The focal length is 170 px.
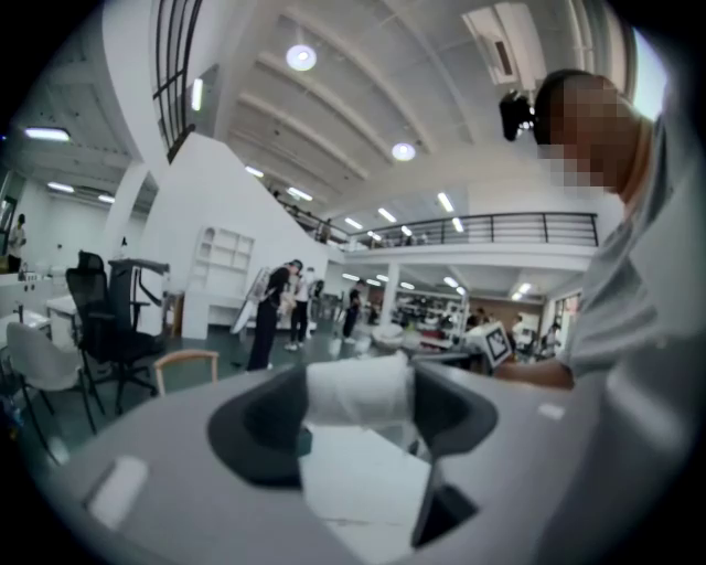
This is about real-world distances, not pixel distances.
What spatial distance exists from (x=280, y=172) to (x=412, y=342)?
8.690m

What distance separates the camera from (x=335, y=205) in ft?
25.664

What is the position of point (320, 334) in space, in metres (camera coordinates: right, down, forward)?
(-0.927, 1.384, 4.339)

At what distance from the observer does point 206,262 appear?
2.316 metres

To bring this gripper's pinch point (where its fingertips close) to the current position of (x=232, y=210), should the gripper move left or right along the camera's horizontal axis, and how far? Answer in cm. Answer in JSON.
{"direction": "left", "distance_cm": 234.1}

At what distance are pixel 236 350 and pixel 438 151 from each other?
731.3 centimetres

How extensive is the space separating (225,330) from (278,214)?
2662 millimetres

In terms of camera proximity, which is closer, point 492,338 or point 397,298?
point 492,338

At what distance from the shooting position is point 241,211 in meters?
2.718

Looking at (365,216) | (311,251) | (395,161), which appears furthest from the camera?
(365,216)

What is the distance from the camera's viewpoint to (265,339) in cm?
162.8

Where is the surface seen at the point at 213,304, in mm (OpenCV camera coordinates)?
(-2251, 320, 2171)

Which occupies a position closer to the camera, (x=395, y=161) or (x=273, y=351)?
(x=273, y=351)

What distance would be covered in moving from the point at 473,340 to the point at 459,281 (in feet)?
21.830

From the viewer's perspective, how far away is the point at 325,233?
20.571ft

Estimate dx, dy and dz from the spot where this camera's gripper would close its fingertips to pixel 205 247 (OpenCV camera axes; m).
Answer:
(-2.604, -0.687, 2.179)

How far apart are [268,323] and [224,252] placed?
1965mm

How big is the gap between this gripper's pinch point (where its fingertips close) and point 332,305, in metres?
7.879

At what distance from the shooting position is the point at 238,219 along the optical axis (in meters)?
2.701

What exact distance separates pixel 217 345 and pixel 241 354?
450mm

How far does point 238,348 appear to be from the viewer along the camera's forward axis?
224.2 centimetres

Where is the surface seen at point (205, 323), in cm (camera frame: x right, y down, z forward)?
(-235.8, 63.3, 207.2)

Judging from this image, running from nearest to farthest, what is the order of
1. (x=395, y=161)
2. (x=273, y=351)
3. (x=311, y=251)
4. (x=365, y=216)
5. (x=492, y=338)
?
(x=492, y=338)
(x=273, y=351)
(x=311, y=251)
(x=395, y=161)
(x=365, y=216)

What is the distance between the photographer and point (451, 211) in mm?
6311

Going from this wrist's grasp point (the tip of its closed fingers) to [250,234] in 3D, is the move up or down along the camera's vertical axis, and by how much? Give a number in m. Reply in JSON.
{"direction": "up", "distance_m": 1.037}

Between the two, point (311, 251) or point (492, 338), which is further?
point (311, 251)

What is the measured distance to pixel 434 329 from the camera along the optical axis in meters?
3.805
